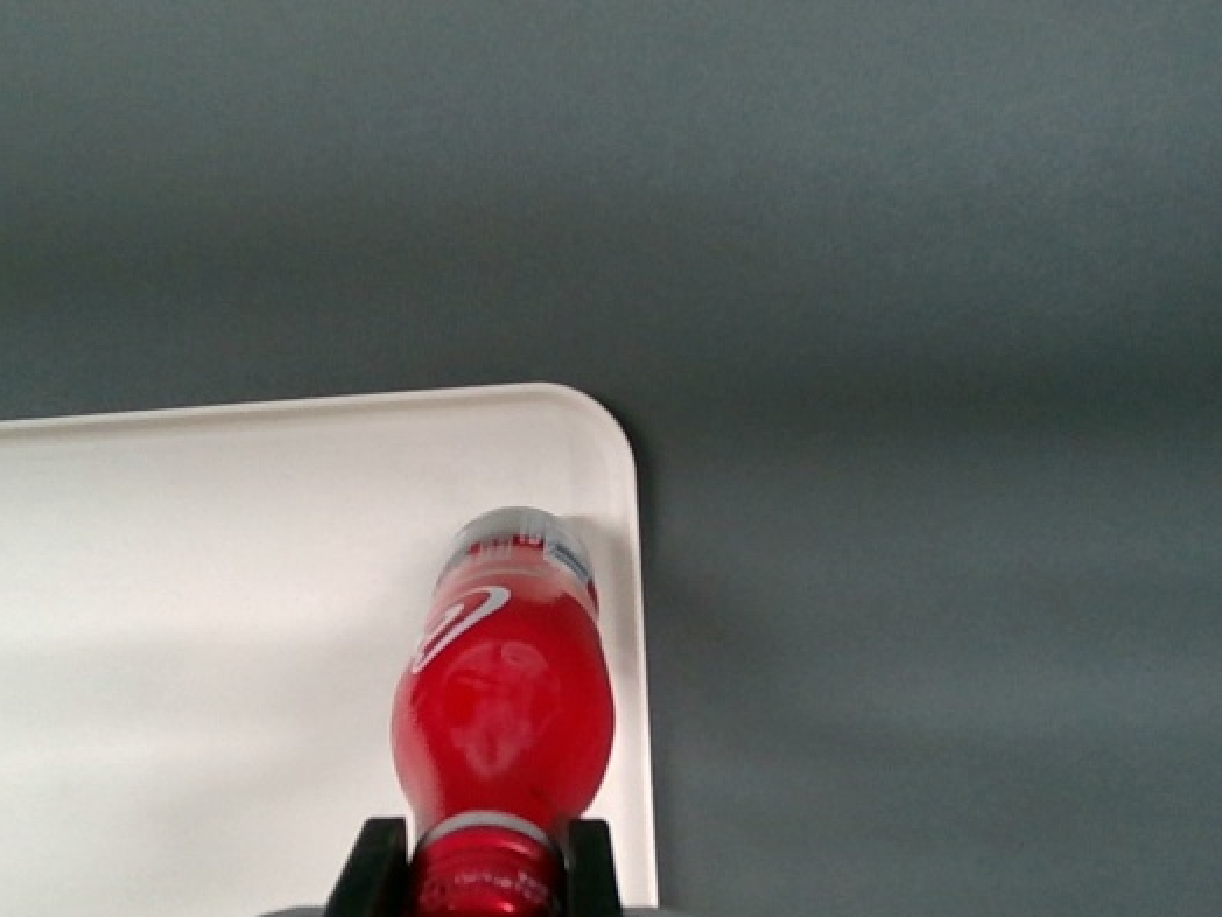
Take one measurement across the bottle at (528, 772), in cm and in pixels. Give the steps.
Actual span ≈ 4.1 cm
Edge pixels: (397, 772), (605, 772)
Span in pixels = 605 - 397 = 208 px
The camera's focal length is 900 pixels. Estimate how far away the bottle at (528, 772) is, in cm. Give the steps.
Distance from the camera = focal length × actual span / span in pixels = 900 × 4.1 / 208 = 17.7 cm
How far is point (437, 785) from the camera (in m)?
0.164
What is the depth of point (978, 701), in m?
0.336
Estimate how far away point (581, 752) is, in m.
0.176
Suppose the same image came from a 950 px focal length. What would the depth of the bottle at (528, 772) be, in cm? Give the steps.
Distance from the camera = focal length × actual span / span in pixels = 950 × 4.1 / 208 = 18.7 cm
